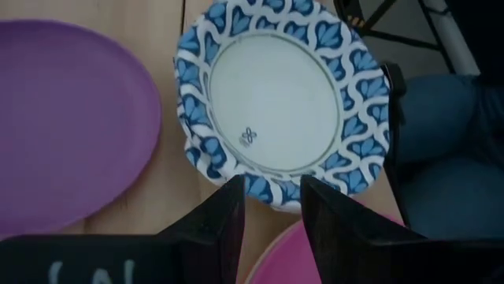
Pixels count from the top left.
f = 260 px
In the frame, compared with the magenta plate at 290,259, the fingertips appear higher.
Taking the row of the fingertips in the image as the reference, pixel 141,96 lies above it.
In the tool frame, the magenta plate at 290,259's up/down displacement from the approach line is 111 mm down.
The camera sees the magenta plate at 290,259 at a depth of 218 mm.
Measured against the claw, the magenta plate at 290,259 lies right.
